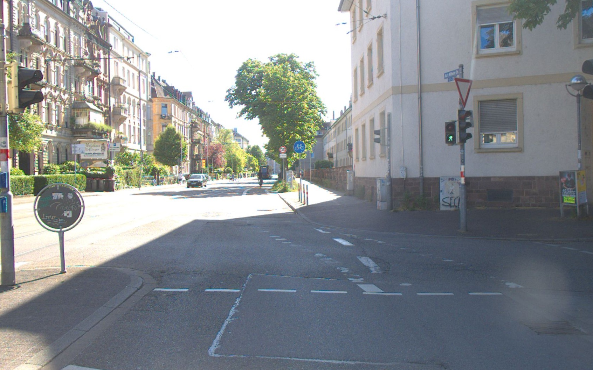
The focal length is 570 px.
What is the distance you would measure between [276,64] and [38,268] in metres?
51.6

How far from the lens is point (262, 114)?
55.6m

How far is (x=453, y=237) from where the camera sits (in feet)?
45.7

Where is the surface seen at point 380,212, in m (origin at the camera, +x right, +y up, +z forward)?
(2.88, -0.91, 19.41)

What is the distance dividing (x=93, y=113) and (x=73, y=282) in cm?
5576

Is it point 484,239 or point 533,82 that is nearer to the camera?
point 484,239

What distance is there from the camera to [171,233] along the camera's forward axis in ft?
48.0

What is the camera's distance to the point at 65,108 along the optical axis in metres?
57.0

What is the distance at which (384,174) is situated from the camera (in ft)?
71.6

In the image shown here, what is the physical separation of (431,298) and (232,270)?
10.5ft

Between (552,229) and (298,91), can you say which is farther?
(298,91)

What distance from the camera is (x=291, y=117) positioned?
47.6m

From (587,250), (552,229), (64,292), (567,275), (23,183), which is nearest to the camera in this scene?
(64,292)

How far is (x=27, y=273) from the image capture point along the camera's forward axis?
8.54 meters

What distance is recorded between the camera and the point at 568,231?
1351cm

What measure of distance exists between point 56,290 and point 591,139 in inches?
648

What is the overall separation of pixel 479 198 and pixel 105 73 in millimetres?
61312

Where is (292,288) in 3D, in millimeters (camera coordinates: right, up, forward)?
(-49, -1327, 7633)

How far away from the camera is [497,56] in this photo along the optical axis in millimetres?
18093

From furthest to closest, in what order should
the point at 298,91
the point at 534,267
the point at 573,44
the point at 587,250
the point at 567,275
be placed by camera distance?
1. the point at 298,91
2. the point at 573,44
3. the point at 587,250
4. the point at 534,267
5. the point at 567,275

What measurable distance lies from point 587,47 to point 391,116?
6384 mm

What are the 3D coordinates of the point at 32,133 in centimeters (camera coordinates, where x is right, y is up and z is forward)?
(-1689, 313, 3603)

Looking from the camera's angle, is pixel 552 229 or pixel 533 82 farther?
pixel 533 82
